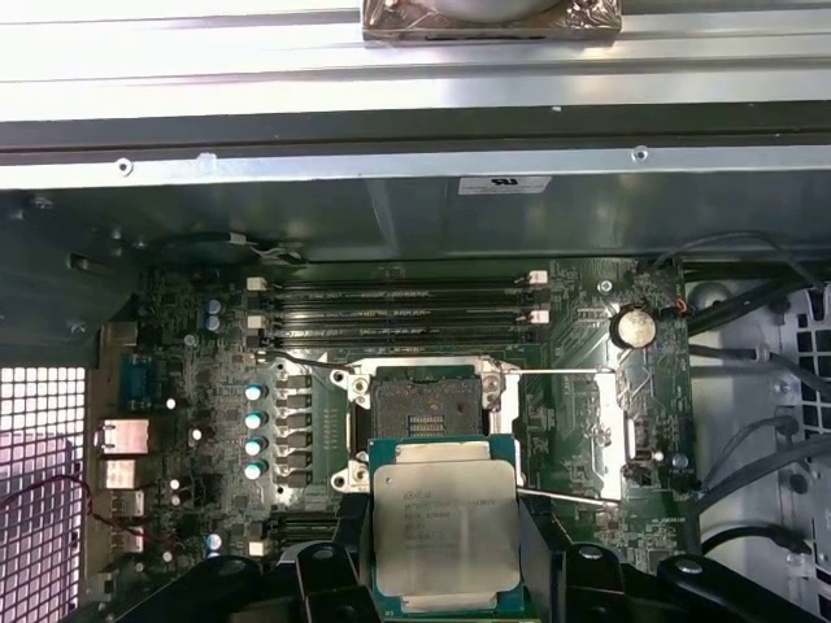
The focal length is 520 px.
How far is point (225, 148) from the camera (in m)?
0.137
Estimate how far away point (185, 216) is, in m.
0.207
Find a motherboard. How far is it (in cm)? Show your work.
Position in the image: (261, 377)
Edges: (106, 422), (691, 413)
Span in the image = √((691 - 106)² + (422 - 413)²) = 585 px
Real span ≈ 30.1 cm
Depth = focal length × real span / span in the image = 520 × 30.1 / 585 = 26.8 cm
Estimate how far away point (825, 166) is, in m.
0.134
